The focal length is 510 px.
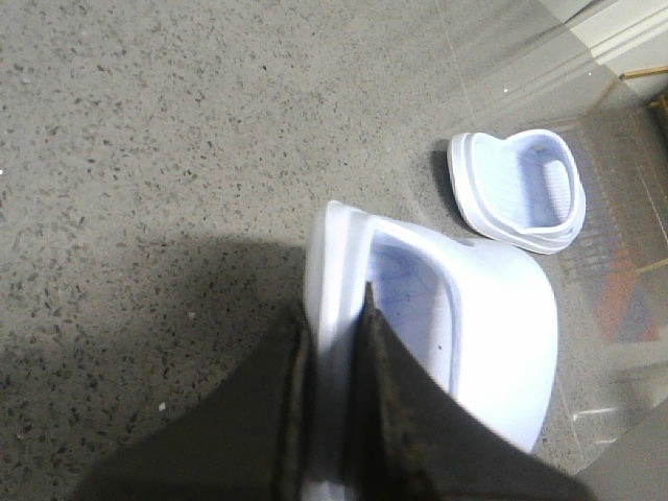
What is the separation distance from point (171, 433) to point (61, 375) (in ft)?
0.385

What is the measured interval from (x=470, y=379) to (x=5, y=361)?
5.45 inches

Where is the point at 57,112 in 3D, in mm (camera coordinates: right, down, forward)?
(-103, -43, 191)

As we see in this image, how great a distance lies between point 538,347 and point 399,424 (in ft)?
0.379

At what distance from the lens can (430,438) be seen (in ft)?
0.224

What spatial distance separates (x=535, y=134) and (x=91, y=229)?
376 mm

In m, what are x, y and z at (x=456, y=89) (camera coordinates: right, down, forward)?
(0.112, -0.127, 0.472)

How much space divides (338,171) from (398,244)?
0.494 ft

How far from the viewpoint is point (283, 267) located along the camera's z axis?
24.3 cm

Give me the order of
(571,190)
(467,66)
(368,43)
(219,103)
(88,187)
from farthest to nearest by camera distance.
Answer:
(467,66), (571,190), (368,43), (219,103), (88,187)

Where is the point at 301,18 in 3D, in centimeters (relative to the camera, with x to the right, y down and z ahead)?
(-2.2, -13.4, 33.0)

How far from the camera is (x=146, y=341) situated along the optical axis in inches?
7.25

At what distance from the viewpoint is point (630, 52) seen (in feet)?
3.484

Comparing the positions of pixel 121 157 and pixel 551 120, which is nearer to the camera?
pixel 121 157

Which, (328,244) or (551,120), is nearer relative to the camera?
(328,244)

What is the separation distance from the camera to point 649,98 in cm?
127.6

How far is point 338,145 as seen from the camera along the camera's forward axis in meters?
0.309

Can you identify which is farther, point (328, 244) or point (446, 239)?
point (446, 239)

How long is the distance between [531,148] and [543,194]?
0.044m

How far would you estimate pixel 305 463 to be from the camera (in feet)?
0.359

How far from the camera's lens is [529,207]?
435 millimetres

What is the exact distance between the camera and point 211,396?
0.258ft

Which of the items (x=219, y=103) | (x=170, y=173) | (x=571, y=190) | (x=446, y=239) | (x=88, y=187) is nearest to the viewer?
(x=446, y=239)
